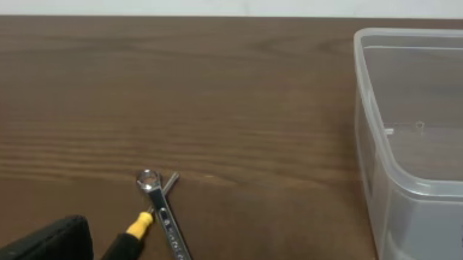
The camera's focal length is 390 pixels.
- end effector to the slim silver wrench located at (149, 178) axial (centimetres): 19.7
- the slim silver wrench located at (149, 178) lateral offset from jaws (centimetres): left 11.2
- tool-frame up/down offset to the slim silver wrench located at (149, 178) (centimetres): down 14.4
